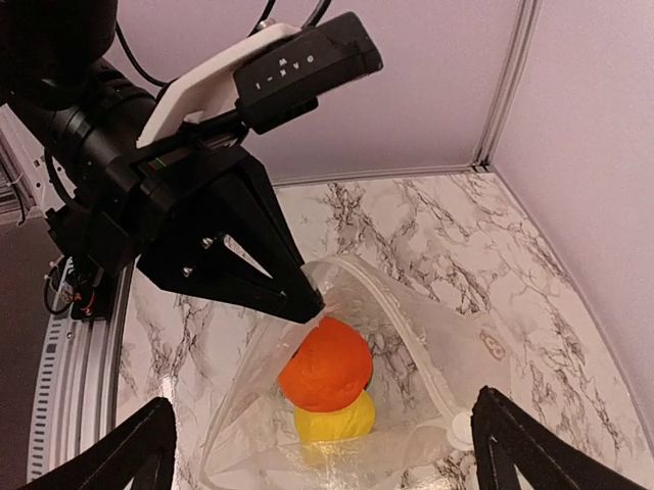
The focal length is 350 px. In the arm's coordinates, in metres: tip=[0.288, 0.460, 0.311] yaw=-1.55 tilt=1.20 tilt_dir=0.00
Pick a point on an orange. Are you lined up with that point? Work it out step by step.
Orange: pixel (325, 377)
Going straight down, the gripper lands at: (310, 484)
Offset right in the picture ≈ 0.008 m
Offset up in the picture ≈ 0.067 m
Picture right, in the arm's axes = (cos(yaw), sin(yaw)) = (cos(-1.55), sin(-1.55)) = (0.021, -1.000)
Picture up, in the arm's axes = (-sin(yaw), cos(yaw)) = (1.000, 0.021)
Move = offset right × picture right + offset up × picture up = 0.008 × (0.021, -1.000) + 0.067 × (1.000, 0.021) = (0.067, -0.007) m
Goal = tip + move = (0.288, 0.460) + (0.067, -0.007) = (0.355, 0.453) m
Distance to move = √(0.067² + (-0.007)²) = 0.067 m
Lined up (within 0.02 m)? 0.067 ≥ 0.02, so no
